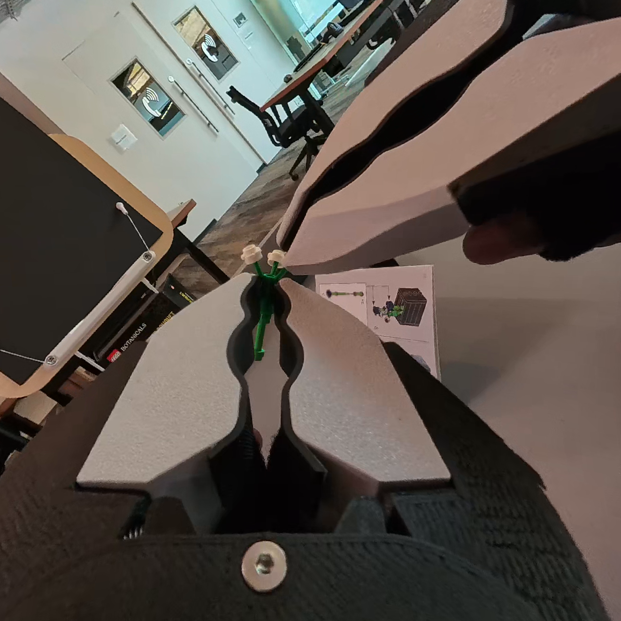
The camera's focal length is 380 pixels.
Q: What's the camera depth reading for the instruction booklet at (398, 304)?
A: 27.2 centimetres
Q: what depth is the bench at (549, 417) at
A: 22.6 centimetres
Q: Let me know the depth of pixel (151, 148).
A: 438.6 centimetres
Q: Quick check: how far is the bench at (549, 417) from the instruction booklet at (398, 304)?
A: 10.5 centimetres
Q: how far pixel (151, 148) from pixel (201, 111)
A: 84.3 centimetres
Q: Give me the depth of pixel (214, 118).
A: 480.7 centimetres
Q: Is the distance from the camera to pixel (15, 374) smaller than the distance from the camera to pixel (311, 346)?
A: No
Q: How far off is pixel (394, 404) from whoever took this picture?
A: 8.0 centimetres
